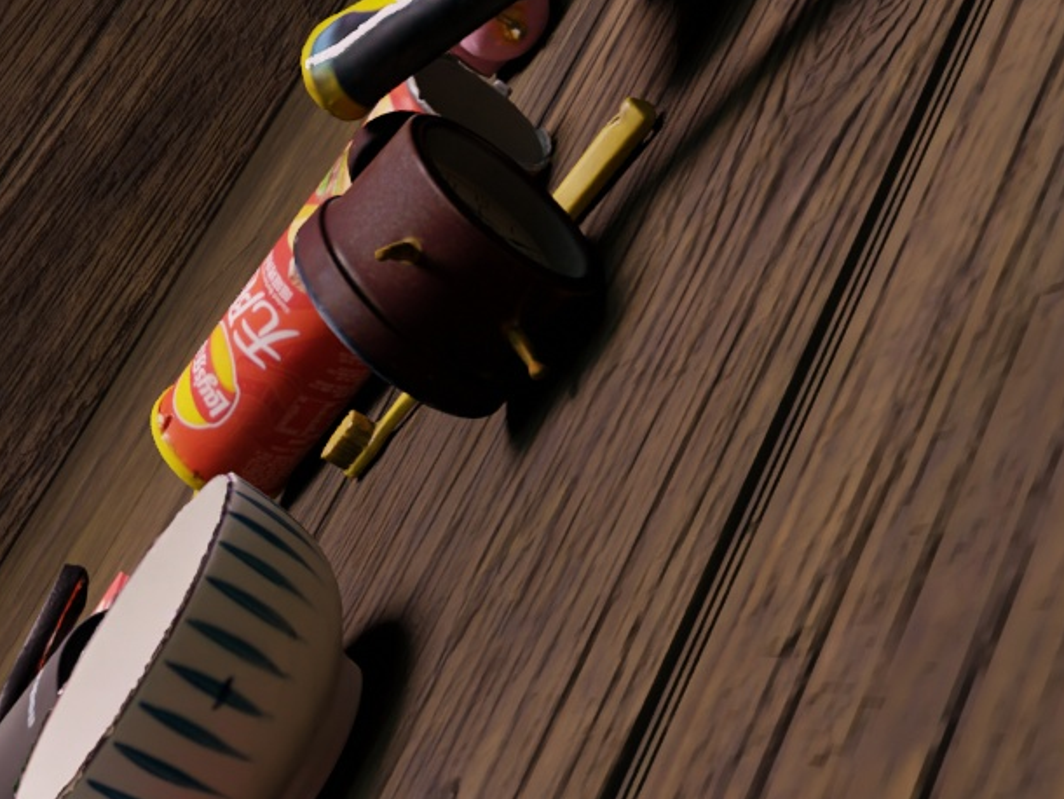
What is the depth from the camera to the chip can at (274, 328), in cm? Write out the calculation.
Edges: (504, 86), (180, 481)
Physical span across the line of sight ≈ 21.6 cm
Span in pixels = sqrt((504 - 180)^2 + (481 - 86)^2) = 511 px
Focal length ≈ 1600 px
Distance = focal length * physical span / span in pixels = 1600 * 21.6 / 511 = 67.6 cm
